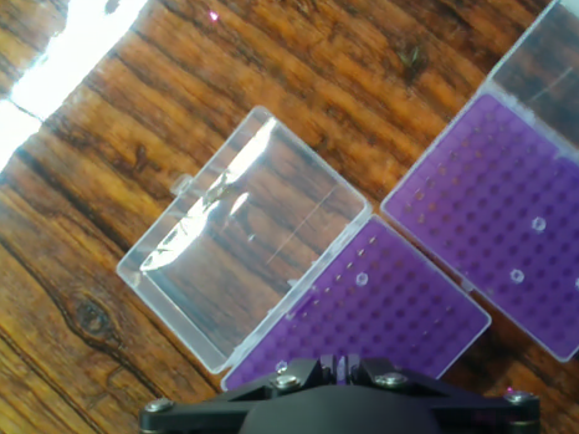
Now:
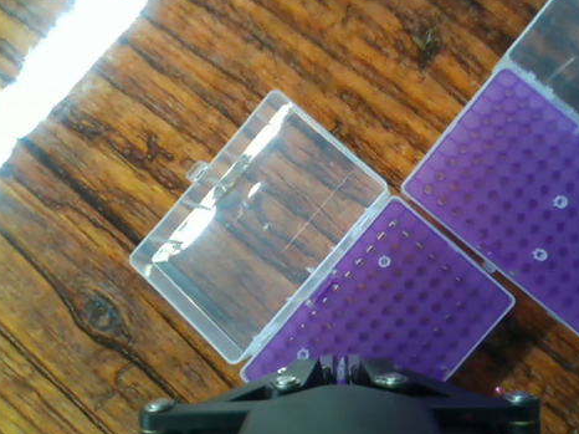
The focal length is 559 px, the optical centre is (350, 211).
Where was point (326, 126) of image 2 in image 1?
[310, 141]
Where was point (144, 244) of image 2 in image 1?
[132, 252]
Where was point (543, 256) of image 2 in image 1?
[520, 278]
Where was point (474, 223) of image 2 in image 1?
[452, 243]
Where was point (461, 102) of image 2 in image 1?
[446, 120]
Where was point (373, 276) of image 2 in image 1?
[352, 293]
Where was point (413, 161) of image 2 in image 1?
[397, 176]
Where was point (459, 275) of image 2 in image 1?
[436, 294]
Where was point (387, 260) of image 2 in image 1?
[364, 277]
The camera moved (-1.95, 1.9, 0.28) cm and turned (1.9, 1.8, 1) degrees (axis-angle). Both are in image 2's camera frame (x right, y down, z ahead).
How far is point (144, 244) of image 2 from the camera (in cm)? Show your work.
Same point in image 1: (132, 252)
Lens distortion: small
Without the rotation = (132, 252) rotated by (-1.9, -1.8, -1) degrees = (112, 275)
Shift in x = 112 − 144 = -32 px
Pixels from centre = 112 − 350 = -238 px
Depth = (focal length × move right − pixels from centre × move ahead) / shift = (559 × (-1.95) − (-238) × 0.28) / (-32) = (-1090.05 − (-66.64)) / (-32) = -1023.41 / (-32) = 32.0 cm
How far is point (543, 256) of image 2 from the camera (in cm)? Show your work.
Same point in image 1: (520, 278)
Lens distortion: small
Without the rotation = (520, 278) rotated by (-1.9, -1.8, -1) degrees = (503, 293)
Shift in x = 503 − 543 = -40 px
Pixels from centre = 503 − 350 = 153 px
Depth = (focal length × move right − pixels from centre × move ahead) / shift = (559 × (-1.95) − 153 × 0.28) / (-40) = (-1090.05 − 42.84) / (-40) = -1132.89 / (-40) = 28.3 cm
